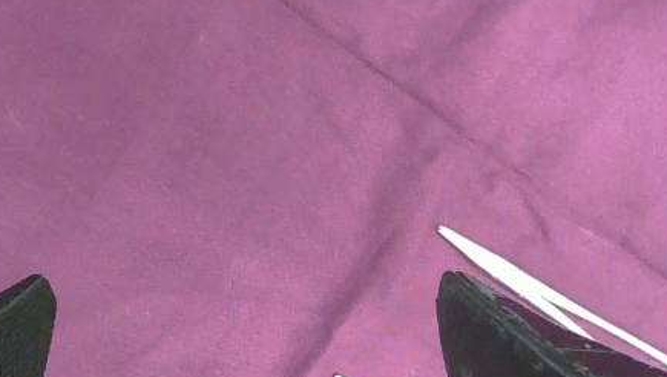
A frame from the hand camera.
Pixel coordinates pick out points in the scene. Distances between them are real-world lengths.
The straight-line distance between point (465,224) and point (193,196) is 0.102 meters.
Measured from the camera, point (537,54) is 0.258 meters away.
Point (282,19) appears at a camera distance of 0.235 meters.
The real-world distance between point (246,265) and point (282,19) is approximately 0.089 meters.
Point (193,196) is at a depth of 0.233 meters.
Relative to the camera, point (465,224) sits at a depth of 0.257 meters.
From the lens, point (246,265) is about 0.240 meters away.
As the crow flies, point (537,54) to point (117,317) is 0.182 meters.
